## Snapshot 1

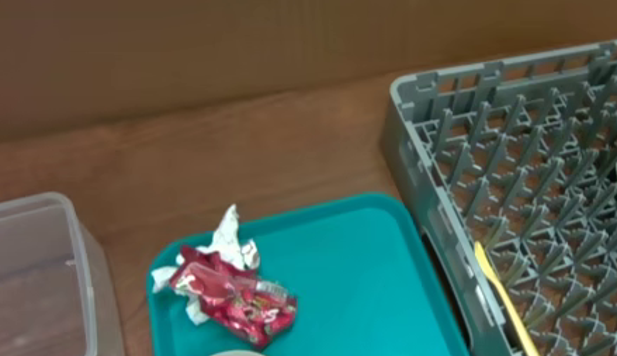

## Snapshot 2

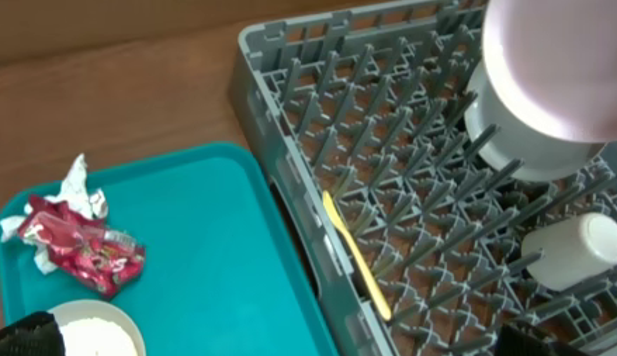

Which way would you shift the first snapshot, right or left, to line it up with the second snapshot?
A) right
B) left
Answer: B
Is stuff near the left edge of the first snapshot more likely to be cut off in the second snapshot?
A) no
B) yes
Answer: B
